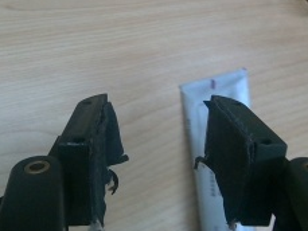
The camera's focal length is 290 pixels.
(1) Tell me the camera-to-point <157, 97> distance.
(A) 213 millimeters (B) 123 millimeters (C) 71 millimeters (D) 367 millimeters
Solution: A
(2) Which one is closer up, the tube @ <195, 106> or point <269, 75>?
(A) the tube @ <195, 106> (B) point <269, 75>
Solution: A
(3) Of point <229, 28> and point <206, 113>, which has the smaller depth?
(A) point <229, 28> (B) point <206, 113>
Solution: B
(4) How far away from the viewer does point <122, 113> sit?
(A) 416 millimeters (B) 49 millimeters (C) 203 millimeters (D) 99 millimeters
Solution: C
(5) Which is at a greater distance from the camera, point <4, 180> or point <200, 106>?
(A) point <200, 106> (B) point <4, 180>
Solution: A
